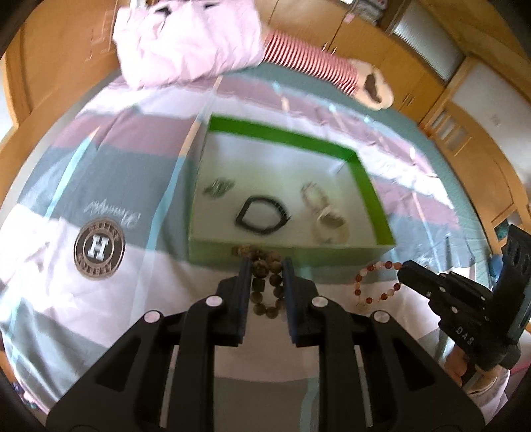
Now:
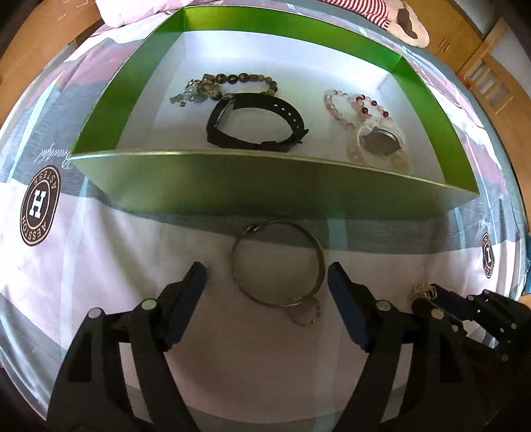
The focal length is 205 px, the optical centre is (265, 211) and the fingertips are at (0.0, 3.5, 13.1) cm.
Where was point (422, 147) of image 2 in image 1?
[361, 217]
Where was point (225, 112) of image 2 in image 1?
[246, 210]
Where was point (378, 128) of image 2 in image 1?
[329, 214]
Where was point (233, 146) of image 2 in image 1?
[251, 230]
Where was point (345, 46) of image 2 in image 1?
[315, 147]
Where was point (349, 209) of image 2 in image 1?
[312, 262]
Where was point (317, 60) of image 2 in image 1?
[296, 157]
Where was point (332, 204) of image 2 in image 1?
[303, 260]
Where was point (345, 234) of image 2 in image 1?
[310, 275]
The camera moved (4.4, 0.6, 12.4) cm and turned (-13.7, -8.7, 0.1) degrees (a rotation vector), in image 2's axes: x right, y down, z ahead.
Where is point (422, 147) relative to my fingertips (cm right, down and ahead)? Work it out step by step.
Same point in image 1: (361, 217)
Lens distortion: too large to triangulate
Depth by eye ≈ 16.8 cm
Right of the camera ≈ 17.4 cm
Down from the camera ≈ -7.1 cm
Offset = (right, down, depth) − fingertips = (17.4, -7.1, 16.8) − (0.0, 3.5, 13.1) = (17.4, -10.6, 3.7) cm
Between the fingers? no
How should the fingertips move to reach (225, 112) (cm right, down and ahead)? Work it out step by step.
Same point in image 1: (246, 210)
Lens distortion: too large to triangulate
Depth by eye ≈ 13.2 cm
Right of the camera ≈ -2.8 cm
Down from the camera ≈ -7.1 cm
Offset = (right, down, depth) − fingertips = (-2.8, -7.1, 13.2) − (0.0, 3.5, 13.1) = (-2.8, -10.6, 0.1) cm
Between the fingers? no
